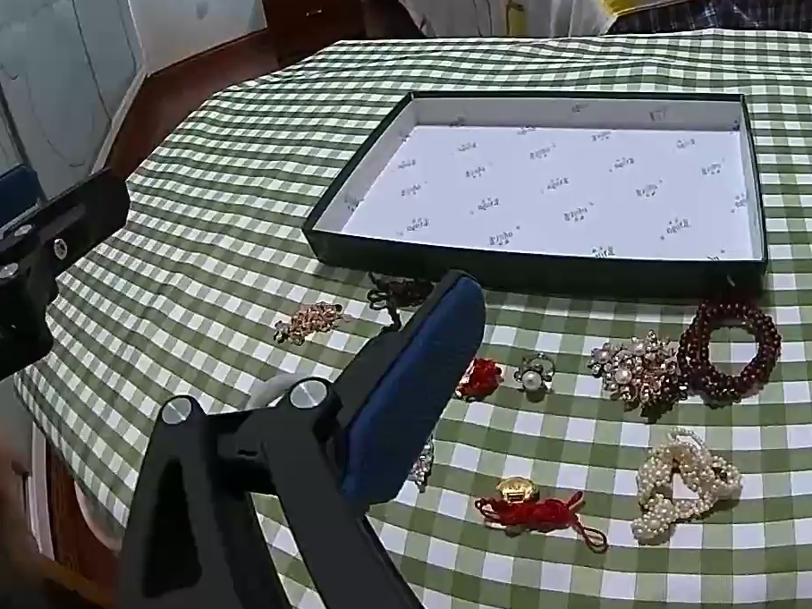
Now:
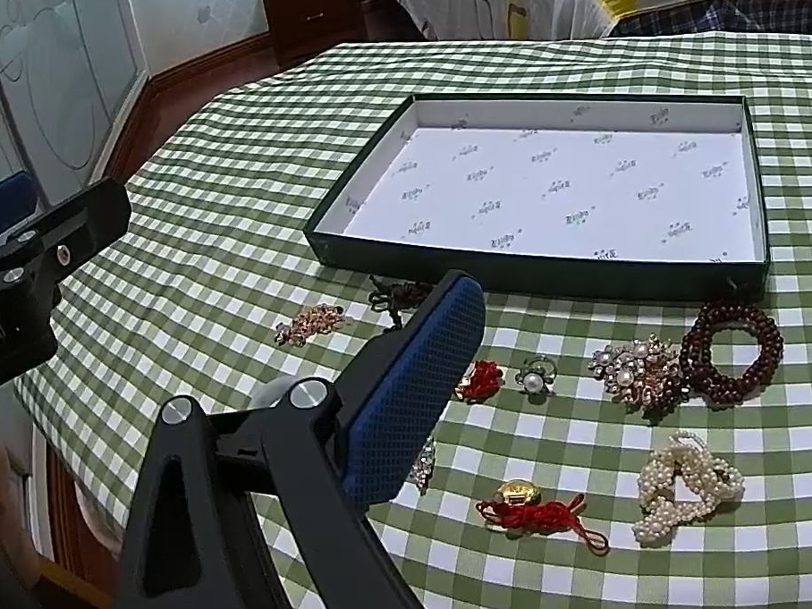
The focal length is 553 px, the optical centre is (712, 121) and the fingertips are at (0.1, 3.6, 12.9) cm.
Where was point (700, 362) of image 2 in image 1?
[698, 360]
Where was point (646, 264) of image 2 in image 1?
[644, 262]
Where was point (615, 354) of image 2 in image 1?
[613, 352]
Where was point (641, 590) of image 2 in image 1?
[640, 588]
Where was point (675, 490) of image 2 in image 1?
[673, 488]
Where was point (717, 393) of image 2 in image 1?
[715, 390]
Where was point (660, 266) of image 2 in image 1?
[658, 263]
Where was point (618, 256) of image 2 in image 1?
[616, 253]
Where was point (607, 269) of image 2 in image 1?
[605, 267]
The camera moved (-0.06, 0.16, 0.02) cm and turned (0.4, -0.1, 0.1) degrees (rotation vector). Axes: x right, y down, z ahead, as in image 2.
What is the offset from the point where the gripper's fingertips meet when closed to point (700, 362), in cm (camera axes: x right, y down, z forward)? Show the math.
Same point in image 1: (698, 360)
Lens distortion: too large to triangulate
Depth ≈ 28.2 cm
Right of the camera ≈ -0.6 cm
Down from the camera ≈ 13.2 cm
Offset = (right, down, depth) - fingertips = (-0.6, 13.2, 28.2) - (0.1, 3.6, 12.9) = (-0.7, 9.6, 15.3) cm
Would closing now pinch that exact spot? no
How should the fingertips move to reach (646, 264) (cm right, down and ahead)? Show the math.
Same point in image 1: (644, 262)
Lens distortion: small
With the camera's turn undone = (644, 262) rotated by (-0.4, 0.1, -0.1) degrees = (645, 266)
Shift in y = 266 - 264 = 2 px, too small to triangulate
Depth ≈ 31.7 cm
Right of the camera ≈ -3.9 cm
Down from the camera ≈ 8.4 cm
Offset = (right, down, depth) - fingertips = (-3.9, 8.4, 31.7) - (0.1, 3.6, 12.9) = (-4.0, 4.8, 18.8) cm
Would closing now pinch that exact spot? no
